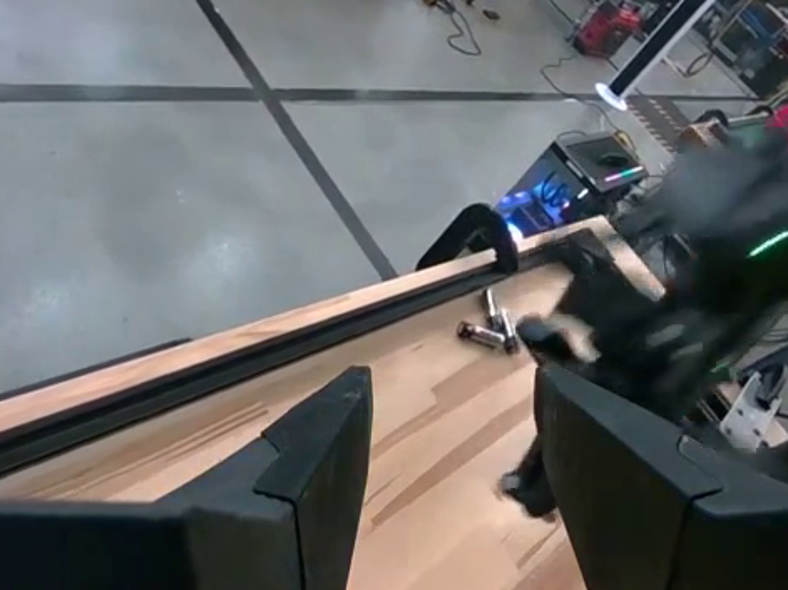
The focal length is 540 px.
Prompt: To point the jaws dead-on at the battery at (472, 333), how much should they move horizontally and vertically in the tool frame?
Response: Move 5.0 centimetres to the right and 16.4 centimetres down.

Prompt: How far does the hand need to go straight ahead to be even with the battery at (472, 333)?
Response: 40.7 centimetres.

